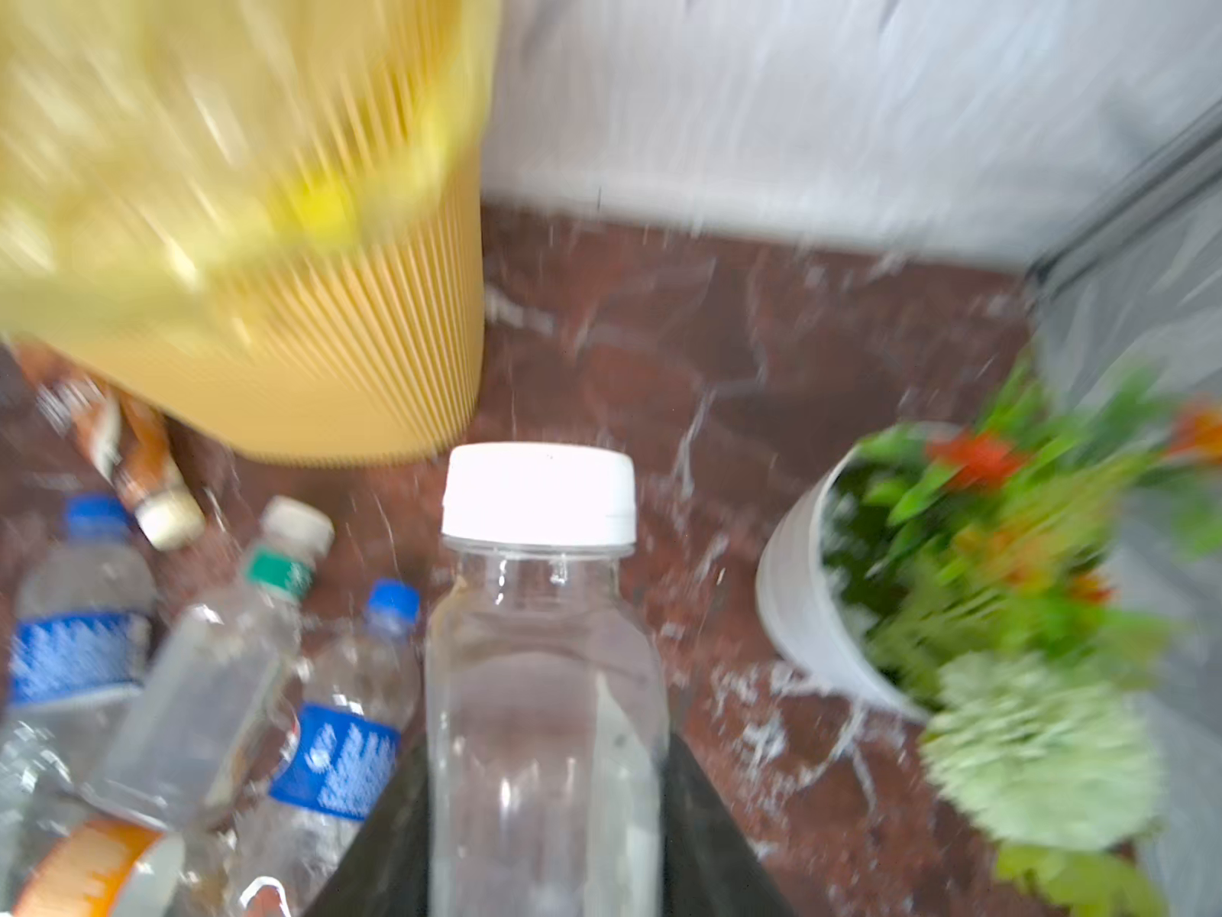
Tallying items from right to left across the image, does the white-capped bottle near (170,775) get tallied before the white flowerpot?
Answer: No.
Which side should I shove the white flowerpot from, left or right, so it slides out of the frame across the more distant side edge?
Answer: Right.
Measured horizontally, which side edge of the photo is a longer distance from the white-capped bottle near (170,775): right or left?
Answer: Right.
